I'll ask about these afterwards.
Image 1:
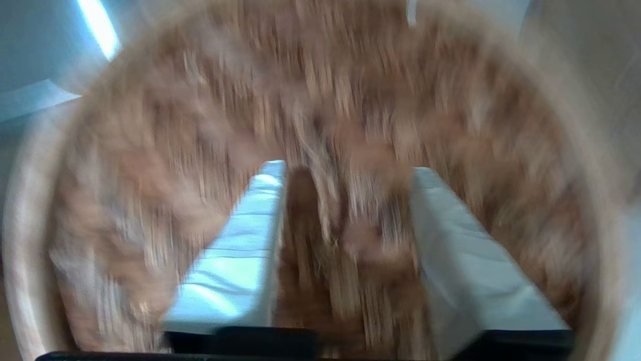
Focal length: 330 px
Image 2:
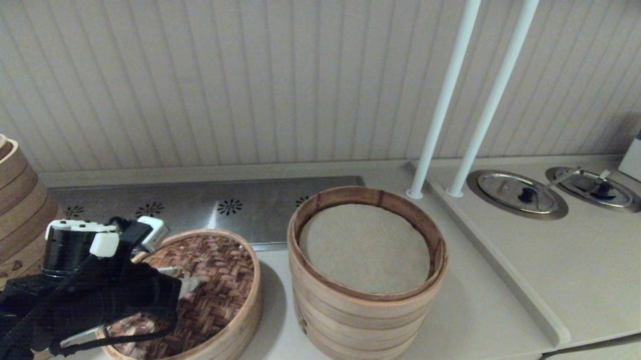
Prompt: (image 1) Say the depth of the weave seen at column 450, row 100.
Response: The camera is 160 millimetres from the weave seen at column 450, row 100.

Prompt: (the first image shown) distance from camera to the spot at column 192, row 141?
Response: Close to 159 millimetres.

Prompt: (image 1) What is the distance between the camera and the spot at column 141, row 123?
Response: I'd say 161 millimetres.

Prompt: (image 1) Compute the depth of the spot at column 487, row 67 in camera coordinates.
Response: Looks like 162 millimetres.

